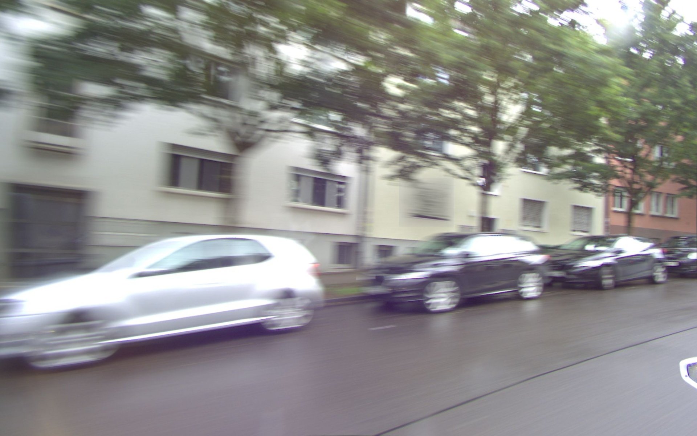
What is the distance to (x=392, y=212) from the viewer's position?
14.8m

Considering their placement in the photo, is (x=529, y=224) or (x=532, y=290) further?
(x=529, y=224)

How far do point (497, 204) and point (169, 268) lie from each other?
15743mm

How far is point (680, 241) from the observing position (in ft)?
45.5

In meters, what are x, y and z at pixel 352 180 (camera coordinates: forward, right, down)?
(14.13, 0.04, -1.53)

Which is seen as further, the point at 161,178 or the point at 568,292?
the point at 161,178

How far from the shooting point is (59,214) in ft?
30.2

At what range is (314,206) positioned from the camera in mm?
13084

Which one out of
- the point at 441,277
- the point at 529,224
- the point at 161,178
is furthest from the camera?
the point at 529,224

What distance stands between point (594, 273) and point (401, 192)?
24.6 ft

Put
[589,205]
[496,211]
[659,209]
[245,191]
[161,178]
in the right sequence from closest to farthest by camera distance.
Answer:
[161,178]
[245,191]
[496,211]
[589,205]
[659,209]

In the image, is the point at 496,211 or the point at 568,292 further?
the point at 496,211

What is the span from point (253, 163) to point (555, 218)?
51.3ft

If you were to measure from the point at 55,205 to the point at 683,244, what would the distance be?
1954cm

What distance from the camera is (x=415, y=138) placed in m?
9.99

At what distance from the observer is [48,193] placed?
902cm

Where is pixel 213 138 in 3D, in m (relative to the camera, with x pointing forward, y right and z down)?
(11.09, -4.28, -2.44)

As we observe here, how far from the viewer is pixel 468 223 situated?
53.7 ft

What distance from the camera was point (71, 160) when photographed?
9076 millimetres

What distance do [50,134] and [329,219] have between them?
27.5 feet

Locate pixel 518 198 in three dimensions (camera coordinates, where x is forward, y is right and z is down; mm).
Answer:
(17880, 8393, -1061)

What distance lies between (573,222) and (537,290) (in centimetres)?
1362

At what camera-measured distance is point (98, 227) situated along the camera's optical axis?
30.8ft
